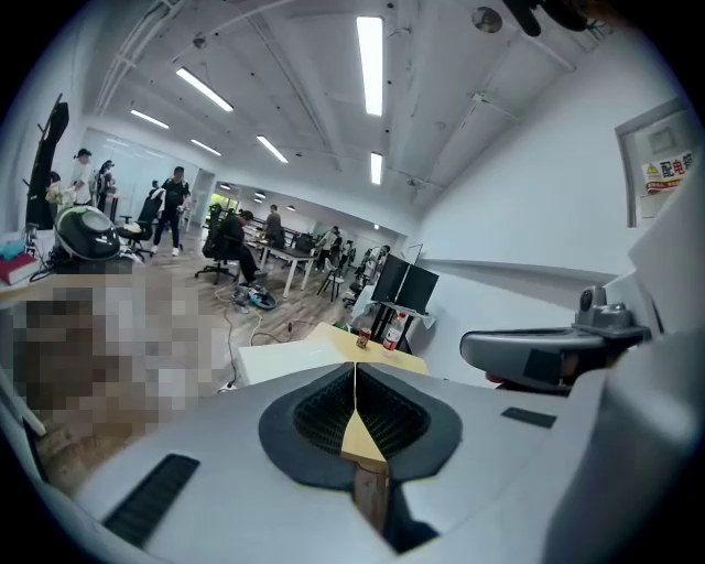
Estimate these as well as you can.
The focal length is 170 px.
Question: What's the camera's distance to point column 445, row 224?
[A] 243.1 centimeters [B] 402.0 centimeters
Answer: A

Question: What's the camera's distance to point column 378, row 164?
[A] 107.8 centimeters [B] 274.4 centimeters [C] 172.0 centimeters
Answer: B

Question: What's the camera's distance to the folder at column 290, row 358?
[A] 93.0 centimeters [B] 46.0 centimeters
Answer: B

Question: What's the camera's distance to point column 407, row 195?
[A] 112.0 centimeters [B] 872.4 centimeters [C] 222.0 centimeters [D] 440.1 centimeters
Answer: D

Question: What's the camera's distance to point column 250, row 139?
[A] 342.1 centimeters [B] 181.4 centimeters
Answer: A

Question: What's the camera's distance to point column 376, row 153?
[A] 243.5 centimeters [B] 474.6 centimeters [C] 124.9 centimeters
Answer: A

